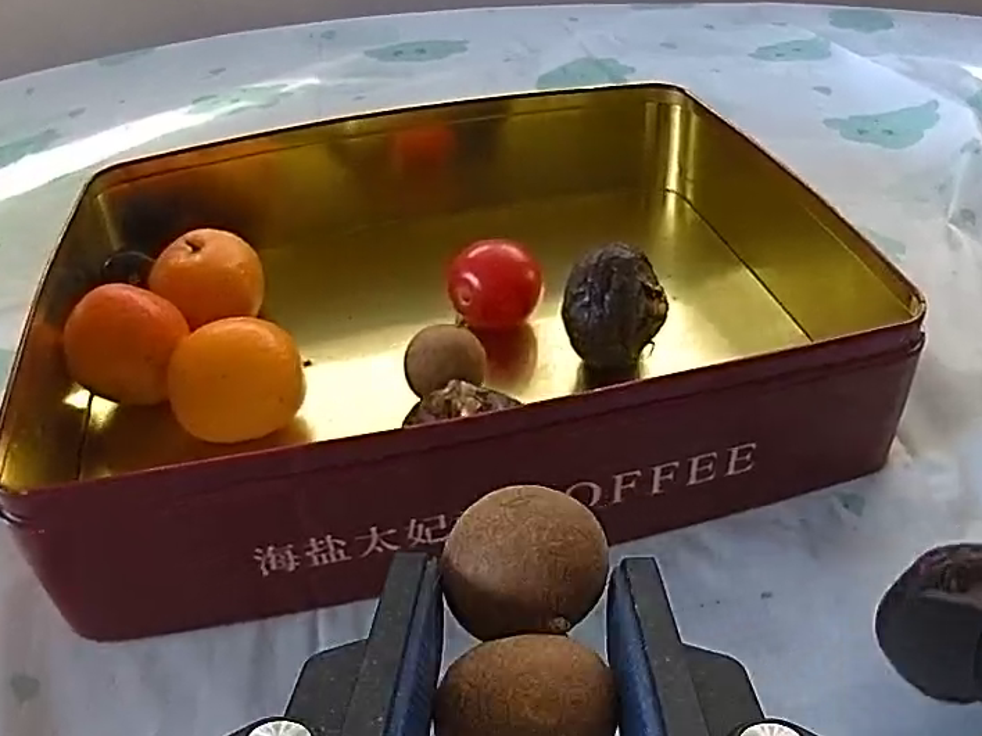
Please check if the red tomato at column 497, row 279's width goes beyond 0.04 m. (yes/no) No.
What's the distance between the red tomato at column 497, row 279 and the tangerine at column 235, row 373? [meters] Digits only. 0.087
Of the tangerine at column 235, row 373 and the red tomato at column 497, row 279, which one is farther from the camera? red tomato
